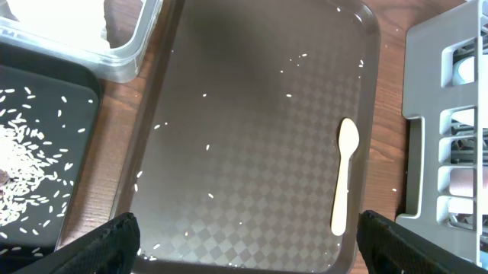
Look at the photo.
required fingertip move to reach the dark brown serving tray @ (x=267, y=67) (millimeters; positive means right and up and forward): (28, 12, 259)
